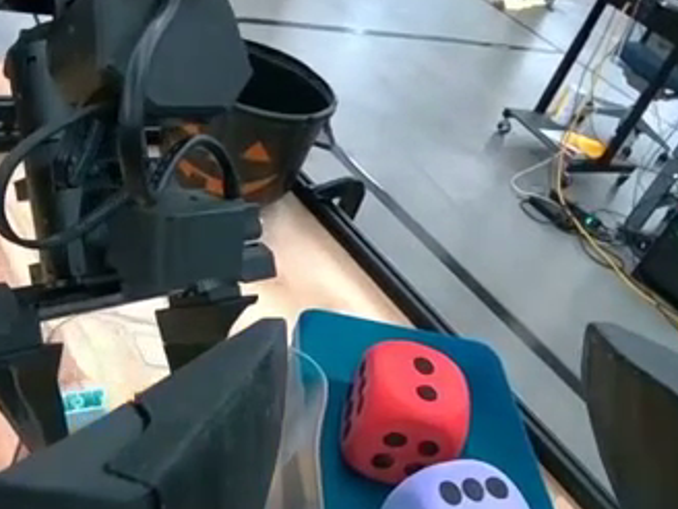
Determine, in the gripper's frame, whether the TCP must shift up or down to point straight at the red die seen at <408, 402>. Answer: Go down.
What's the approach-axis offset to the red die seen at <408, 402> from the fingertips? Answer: Something like 0.31 m.
